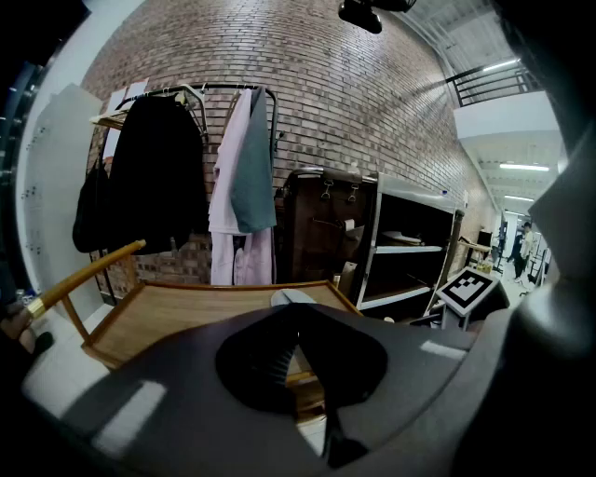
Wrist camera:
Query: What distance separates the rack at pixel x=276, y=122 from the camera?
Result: around 22 in
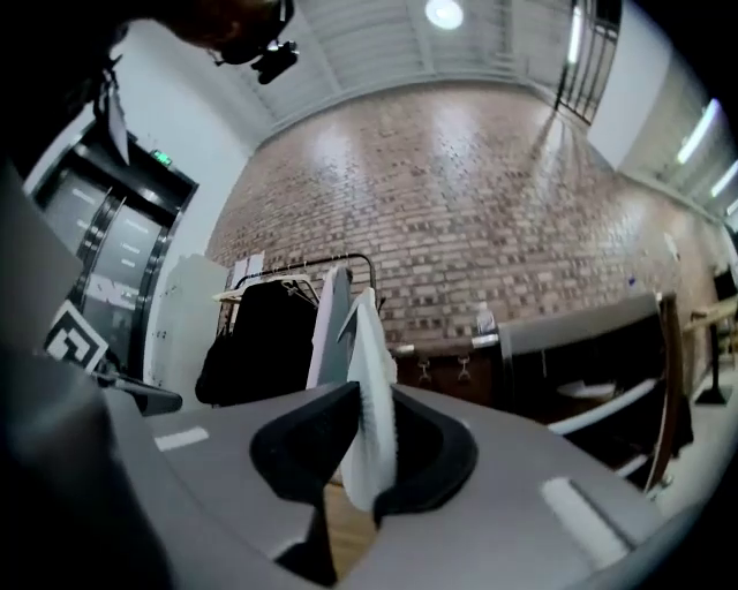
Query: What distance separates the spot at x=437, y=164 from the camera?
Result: around 46 in
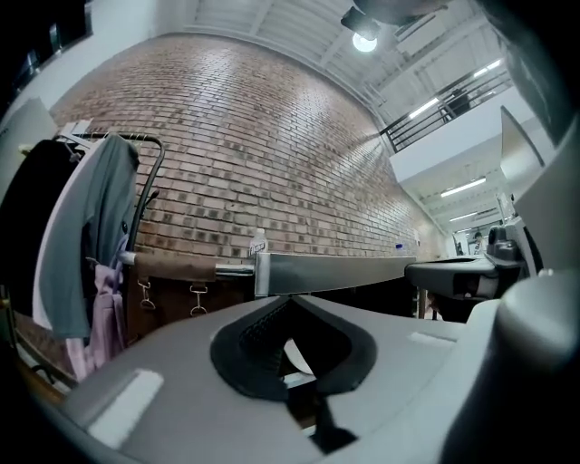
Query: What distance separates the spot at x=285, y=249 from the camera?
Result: around 31 in
